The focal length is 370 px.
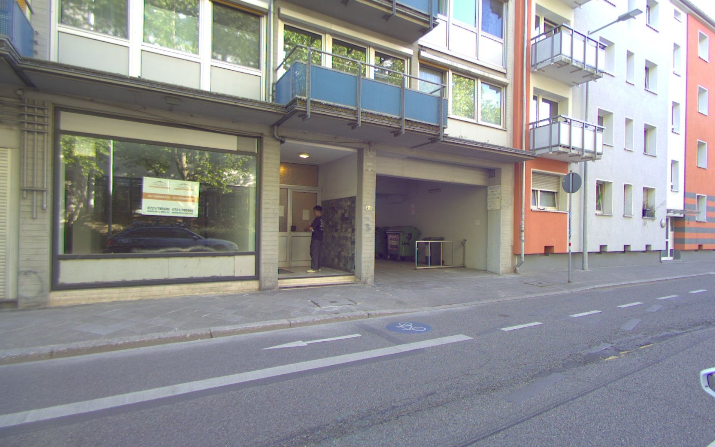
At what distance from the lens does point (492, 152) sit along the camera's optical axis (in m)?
10.9

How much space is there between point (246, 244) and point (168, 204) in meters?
1.95

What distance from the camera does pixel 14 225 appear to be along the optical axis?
618 cm

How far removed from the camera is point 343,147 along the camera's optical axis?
9473 millimetres

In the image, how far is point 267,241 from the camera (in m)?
8.24

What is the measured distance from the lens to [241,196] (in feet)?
29.6

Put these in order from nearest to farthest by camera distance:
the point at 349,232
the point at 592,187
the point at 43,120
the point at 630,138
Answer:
the point at 43,120
the point at 349,232
the point at 592,187
the point at 630,138

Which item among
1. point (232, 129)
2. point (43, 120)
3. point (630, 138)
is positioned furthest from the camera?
point (630, 138)

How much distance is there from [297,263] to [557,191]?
392 inches

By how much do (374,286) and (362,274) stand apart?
705 mm

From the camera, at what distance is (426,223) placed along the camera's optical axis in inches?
607

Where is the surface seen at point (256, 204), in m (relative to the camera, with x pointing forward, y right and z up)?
(8.15, -2.22, 0.40)

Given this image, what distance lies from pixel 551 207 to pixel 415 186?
210 inches

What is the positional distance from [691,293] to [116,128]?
43.8 feet

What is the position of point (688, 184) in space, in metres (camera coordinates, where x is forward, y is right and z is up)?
(19.07, 17.25, 1.96)

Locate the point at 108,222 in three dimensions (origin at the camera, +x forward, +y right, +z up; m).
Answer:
(17.76, -11.91, 0.05)

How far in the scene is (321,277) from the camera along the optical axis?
30.2ft

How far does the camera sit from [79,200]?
10789 mm

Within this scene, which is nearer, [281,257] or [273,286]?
[273,286]

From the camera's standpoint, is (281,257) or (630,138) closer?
(281,257)

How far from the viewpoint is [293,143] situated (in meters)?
9.13

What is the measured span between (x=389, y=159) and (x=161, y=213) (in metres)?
5.96

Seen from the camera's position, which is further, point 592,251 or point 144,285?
point 592,251
